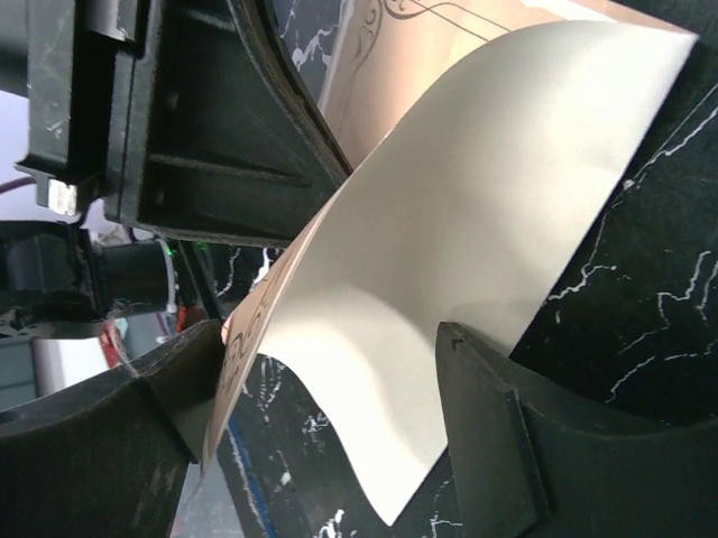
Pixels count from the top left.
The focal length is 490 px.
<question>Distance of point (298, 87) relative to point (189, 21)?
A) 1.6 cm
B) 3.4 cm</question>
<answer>B) 3.4 cm</answer>
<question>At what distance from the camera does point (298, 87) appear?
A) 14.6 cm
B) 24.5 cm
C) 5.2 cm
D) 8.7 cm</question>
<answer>A) 14.6 cm</answer>
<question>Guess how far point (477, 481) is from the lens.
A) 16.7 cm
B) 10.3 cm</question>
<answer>B) 10.3 cm</answer>
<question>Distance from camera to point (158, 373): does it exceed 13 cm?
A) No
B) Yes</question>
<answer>A) No</answer>
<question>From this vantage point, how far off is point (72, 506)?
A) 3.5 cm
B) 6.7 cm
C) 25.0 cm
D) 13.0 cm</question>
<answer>B) 6.7 cm</answer>
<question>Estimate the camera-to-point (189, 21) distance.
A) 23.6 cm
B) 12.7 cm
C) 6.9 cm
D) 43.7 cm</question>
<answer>B) 12.7 cm</answer>
